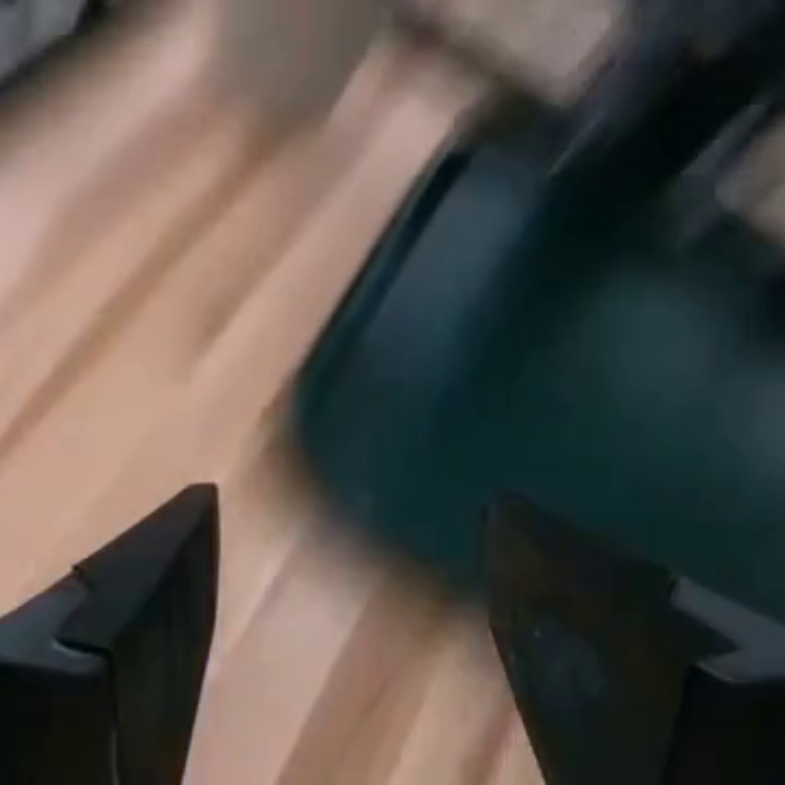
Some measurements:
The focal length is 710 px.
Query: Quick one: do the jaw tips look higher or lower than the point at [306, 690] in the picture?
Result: The jaw tips are higher in the picture.
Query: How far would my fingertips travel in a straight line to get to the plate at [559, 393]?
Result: I estimate 377 millimetres.
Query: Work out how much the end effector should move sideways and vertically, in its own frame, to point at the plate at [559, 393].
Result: Move the gripper 154 millimetres to the right and 96 millimetres down.
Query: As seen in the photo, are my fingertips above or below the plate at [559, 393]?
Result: The fingertips appear below the plate at [559, 393] in the photo.
